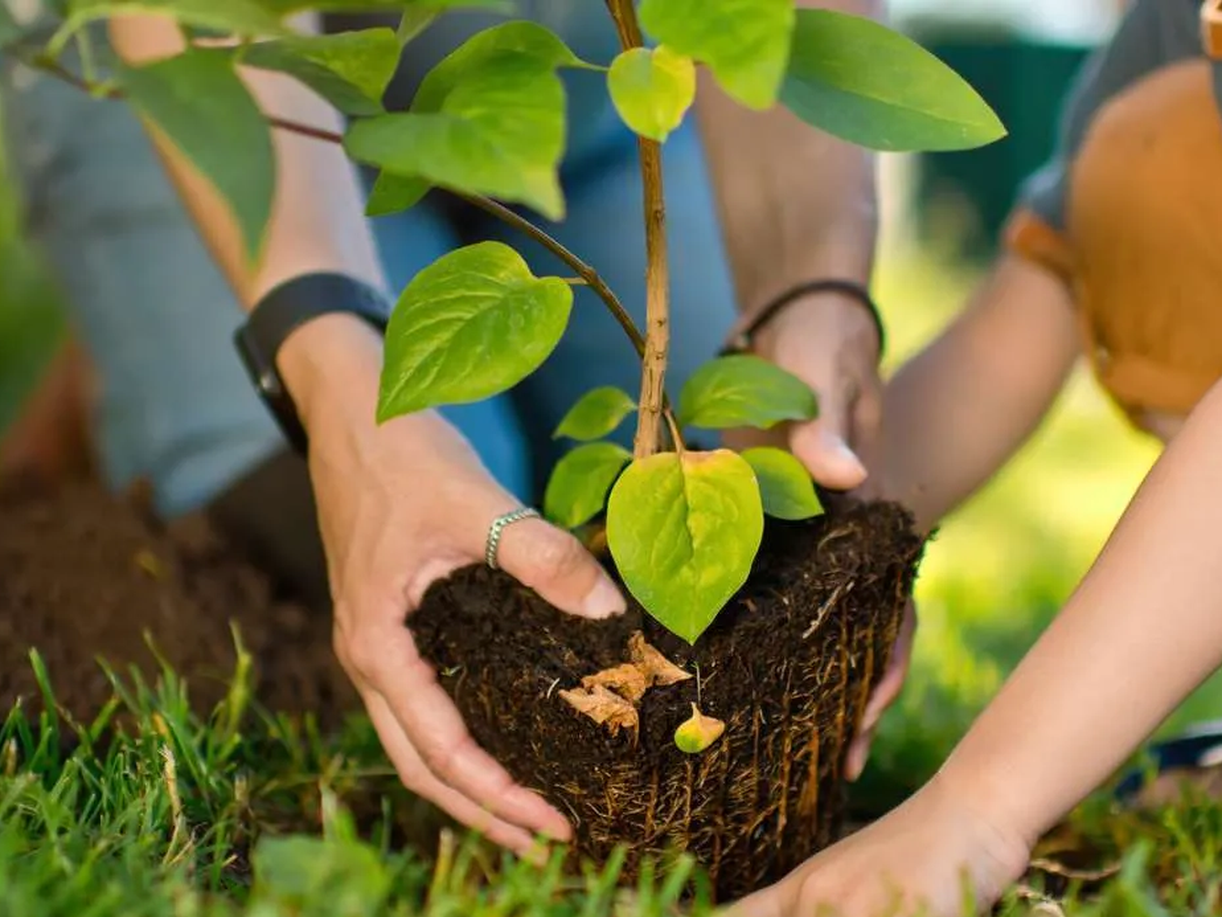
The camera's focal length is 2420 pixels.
### How far off is the watch from whoever took this picture in cm? No need to be exact. Number only.
87

